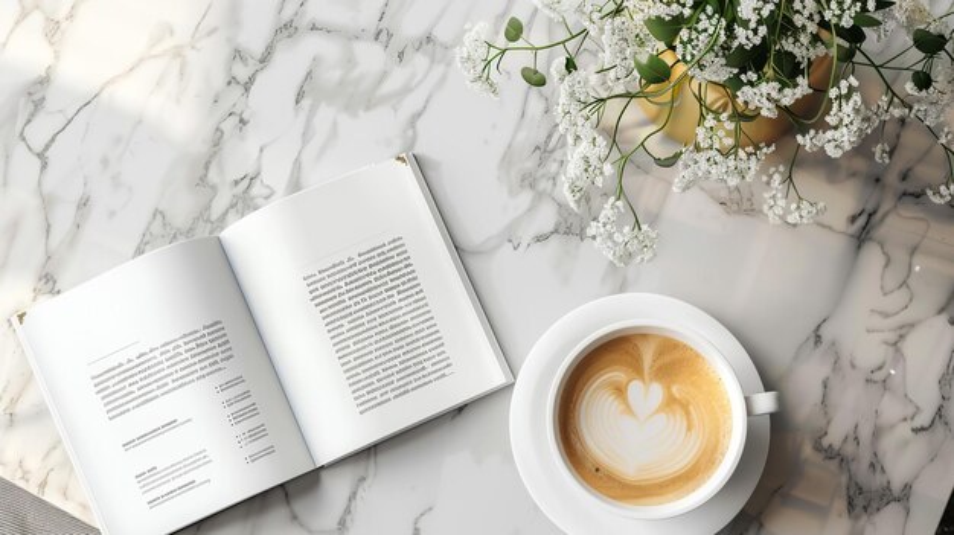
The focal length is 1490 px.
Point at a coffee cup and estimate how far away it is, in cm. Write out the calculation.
Pixel: (648, 418)
Edge pixels: (547, 424), (776, 409)
Apparent span = sqrt((776 - 547)^2 + (424 - 409)^2) = 229 px
Physical span: about 12.0 cm
Distance from the camera = focal length * physical span / apparent span = 1490 * 12.0 / 229 = 78.1 cm
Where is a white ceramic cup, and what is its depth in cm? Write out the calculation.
Pixel: (736, 406)
Edge pixels: (547, 427), (776, 409)
Apparent span = sqrt((776 - 547)^2 + (427 - 409)^2) = 230 px
Physical span: about 11.6 cm
Distance from the camera = focal length * physical span / apparent span = 1490 * 11.6 / 230 = 75.1 cm
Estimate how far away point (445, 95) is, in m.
0.85
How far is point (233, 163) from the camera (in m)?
0.86
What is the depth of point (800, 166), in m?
0.82
